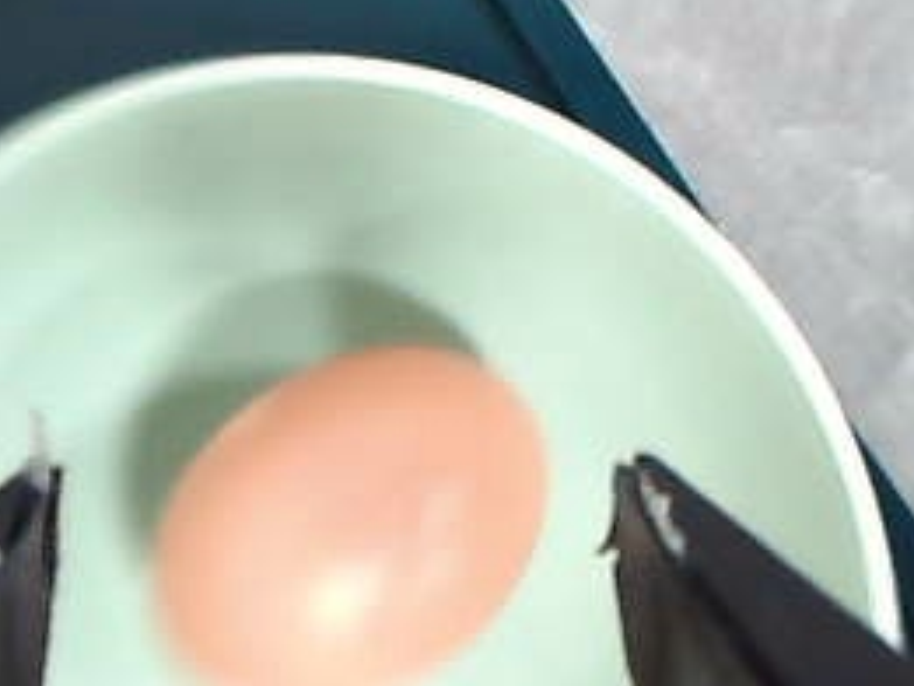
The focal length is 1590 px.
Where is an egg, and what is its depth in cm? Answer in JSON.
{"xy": [351, 530], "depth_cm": 21.8}
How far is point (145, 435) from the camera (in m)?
0.240
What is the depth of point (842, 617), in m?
0.101
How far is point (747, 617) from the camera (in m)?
0.100
